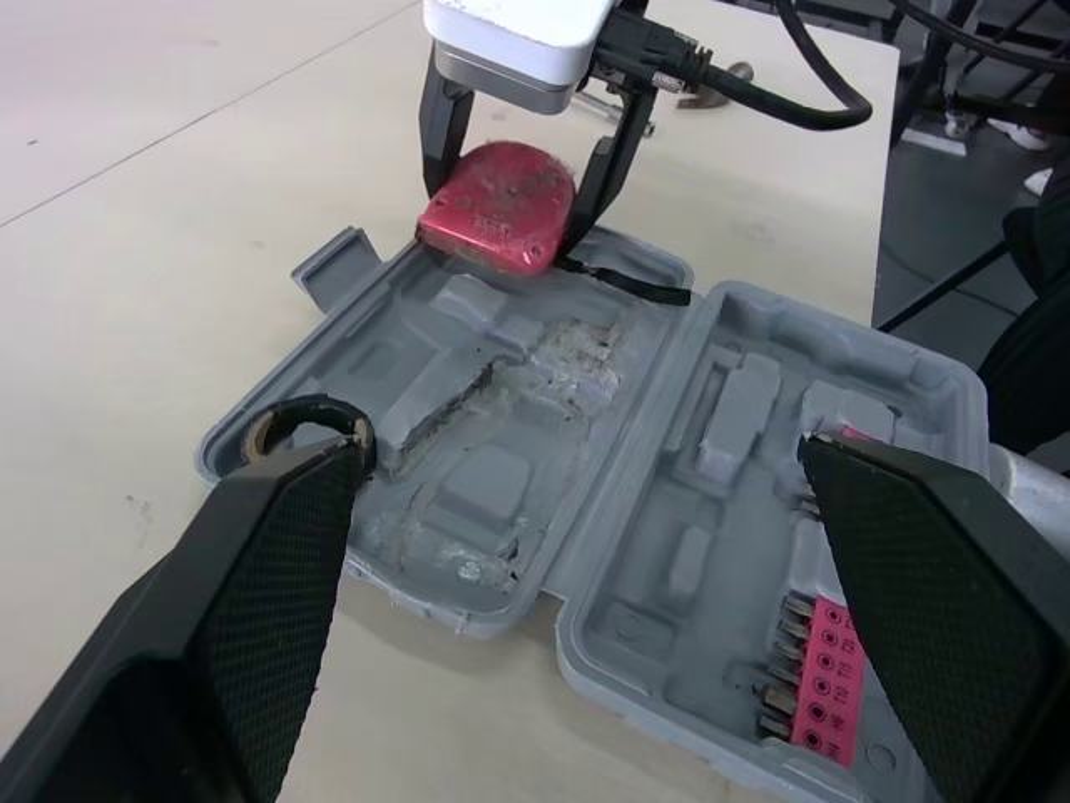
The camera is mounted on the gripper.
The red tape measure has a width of 5.5 cm.
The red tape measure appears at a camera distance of 27.8 cm.
